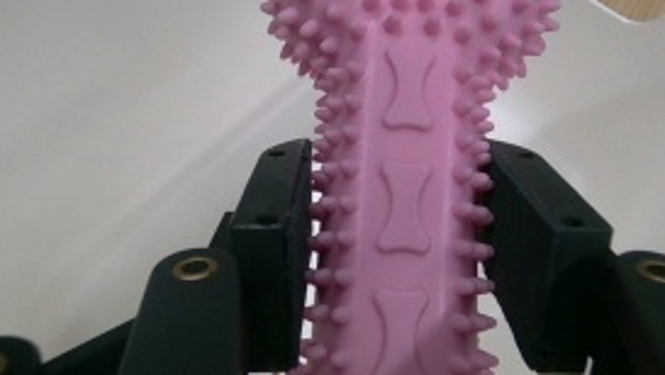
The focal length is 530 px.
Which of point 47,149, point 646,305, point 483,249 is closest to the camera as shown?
point 646,305

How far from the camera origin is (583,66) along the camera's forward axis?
0.726ft

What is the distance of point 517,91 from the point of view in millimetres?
258

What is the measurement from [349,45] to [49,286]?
0.643ft

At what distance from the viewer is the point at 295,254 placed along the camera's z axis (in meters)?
0.079

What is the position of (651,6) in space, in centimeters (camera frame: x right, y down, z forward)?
(11.4, -6.5, 18.2)

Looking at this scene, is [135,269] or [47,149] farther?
[135,269]

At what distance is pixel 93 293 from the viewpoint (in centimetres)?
23.6

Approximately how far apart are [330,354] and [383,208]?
0.89 inches

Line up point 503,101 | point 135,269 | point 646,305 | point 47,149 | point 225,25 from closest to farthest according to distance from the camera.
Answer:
point 646,305 → point 47,149 → point 225,25 → point 135,269 → point 503,101

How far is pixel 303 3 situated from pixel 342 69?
0.013m

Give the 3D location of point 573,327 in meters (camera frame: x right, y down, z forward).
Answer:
(0.035, 0.020, 0.076)

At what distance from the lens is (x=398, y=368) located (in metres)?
0.076

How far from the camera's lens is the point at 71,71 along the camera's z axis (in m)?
0.178

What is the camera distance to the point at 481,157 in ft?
0.285

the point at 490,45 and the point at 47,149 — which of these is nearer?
the point at 490,45

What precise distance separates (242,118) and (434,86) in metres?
0.191

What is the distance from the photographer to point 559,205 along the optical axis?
3.05 inches

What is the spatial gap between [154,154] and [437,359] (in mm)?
188

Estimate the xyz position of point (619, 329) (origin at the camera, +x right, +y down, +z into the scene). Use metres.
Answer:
(0.036, 0.018, 0.066)

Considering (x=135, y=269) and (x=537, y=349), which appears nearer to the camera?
(x=537, y=349)

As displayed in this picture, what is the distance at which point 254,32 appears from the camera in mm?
232

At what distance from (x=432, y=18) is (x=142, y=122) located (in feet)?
0.544
